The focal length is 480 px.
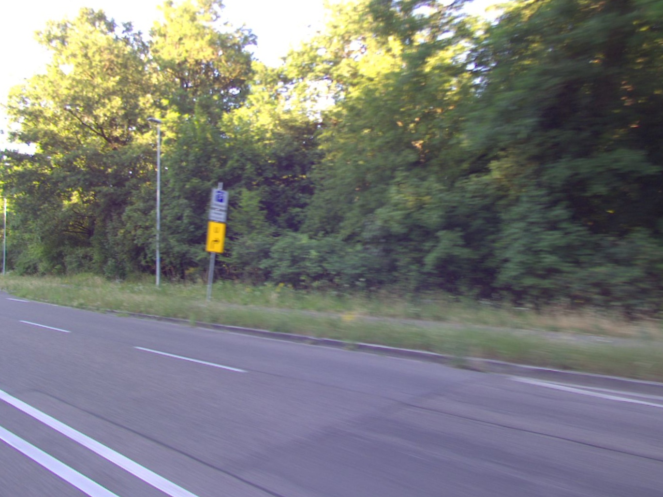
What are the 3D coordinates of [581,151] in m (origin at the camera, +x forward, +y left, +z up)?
(13.71, -6.59, 2.51)

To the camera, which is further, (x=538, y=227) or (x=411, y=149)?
(x=411, y=149)

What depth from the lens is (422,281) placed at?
51.9 ft

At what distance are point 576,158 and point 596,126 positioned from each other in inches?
65.2

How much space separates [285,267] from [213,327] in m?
6.58

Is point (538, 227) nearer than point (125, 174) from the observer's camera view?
Yes

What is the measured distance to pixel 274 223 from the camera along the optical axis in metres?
25.3

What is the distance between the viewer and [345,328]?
11018 mm

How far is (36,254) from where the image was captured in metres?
38.7

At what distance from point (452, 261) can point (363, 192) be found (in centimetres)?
659

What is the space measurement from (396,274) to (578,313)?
17.7 ft

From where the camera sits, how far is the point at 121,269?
29979 mm

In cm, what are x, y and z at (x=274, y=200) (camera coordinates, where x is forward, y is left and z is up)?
(2537, 304, 245)

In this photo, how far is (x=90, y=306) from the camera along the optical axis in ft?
55.8

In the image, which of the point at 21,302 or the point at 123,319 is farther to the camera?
the point at 21,302

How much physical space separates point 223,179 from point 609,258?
1791 centimetres

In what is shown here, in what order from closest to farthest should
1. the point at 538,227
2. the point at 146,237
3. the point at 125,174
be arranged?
the point at 538,227
the point at 146,237
the point at 125,174

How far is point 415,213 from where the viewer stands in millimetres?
15782

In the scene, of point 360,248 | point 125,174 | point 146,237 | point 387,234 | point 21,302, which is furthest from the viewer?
point 125,174

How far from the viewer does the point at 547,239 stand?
14290mm

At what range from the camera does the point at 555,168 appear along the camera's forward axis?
1524 centimetres

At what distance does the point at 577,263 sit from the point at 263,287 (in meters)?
11.5

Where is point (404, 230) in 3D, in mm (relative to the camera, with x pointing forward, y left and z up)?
(15457, -2228, 539)
